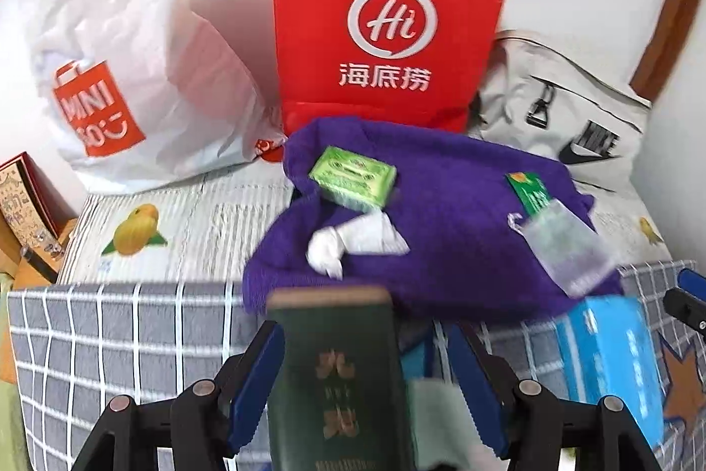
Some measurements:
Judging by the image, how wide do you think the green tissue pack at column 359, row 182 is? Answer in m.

Something like 0.075 m.

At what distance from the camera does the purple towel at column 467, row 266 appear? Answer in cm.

The depth is 27.6 cm.

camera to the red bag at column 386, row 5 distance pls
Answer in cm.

Close to 22.3 cm.

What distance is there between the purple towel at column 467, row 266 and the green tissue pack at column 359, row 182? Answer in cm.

I get 12.7 cm.

